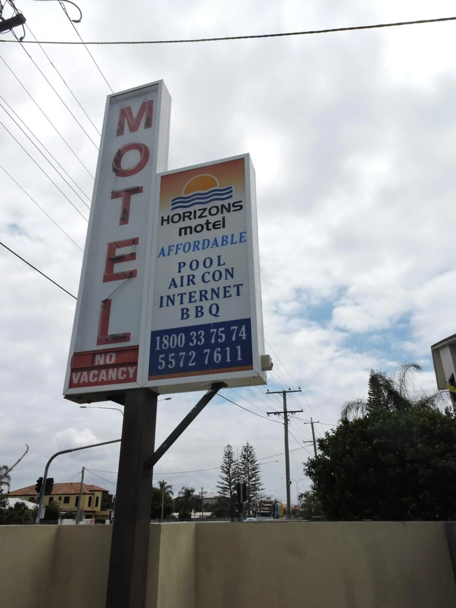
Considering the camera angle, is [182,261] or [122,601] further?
[182,261]

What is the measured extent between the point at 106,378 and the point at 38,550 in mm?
2152

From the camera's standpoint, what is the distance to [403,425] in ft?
49.1

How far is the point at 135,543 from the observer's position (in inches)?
201

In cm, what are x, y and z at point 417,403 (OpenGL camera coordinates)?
(871, -459, -2097)

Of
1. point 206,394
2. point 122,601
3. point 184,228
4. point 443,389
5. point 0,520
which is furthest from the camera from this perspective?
point 0,520

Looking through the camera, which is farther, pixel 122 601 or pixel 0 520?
pixel 0 520

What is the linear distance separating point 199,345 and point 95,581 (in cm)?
307

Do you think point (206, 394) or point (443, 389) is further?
point (443, 389)

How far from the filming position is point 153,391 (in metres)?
6.10

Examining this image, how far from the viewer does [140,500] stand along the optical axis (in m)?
5.38

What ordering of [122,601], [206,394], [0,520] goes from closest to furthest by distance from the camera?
[122,601] < [206,394] < [0,520]

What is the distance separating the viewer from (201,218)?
702 centimetres

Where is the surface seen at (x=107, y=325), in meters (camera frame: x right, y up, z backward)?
(-1.75, -0.32, -6.64)

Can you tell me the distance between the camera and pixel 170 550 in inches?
214

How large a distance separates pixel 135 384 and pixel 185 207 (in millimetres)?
2909

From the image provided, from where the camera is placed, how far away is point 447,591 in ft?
17.9

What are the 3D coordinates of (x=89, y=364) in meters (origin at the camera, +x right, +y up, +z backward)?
(-1.93, -0.85, -6.36)

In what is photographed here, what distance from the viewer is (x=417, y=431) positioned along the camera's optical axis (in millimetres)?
14656

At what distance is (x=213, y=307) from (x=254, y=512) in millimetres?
80409

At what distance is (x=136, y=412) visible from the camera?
5.83 meters

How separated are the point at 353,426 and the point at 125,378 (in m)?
12.1

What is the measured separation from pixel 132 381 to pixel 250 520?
3438 centimetres
